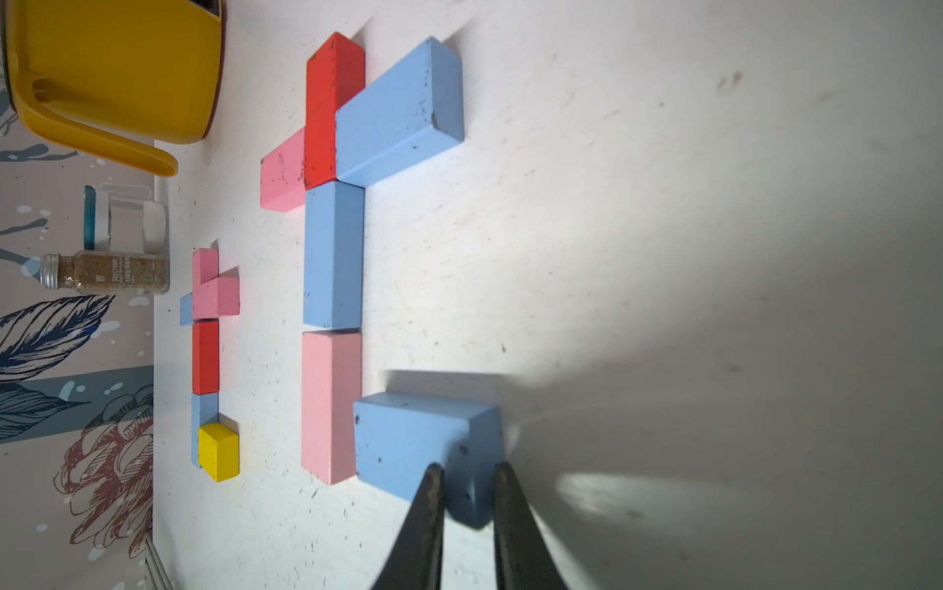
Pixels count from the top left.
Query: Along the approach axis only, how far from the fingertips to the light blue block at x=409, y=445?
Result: 13 mm.
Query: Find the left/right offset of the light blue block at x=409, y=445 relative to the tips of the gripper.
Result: 20 mm to the left.
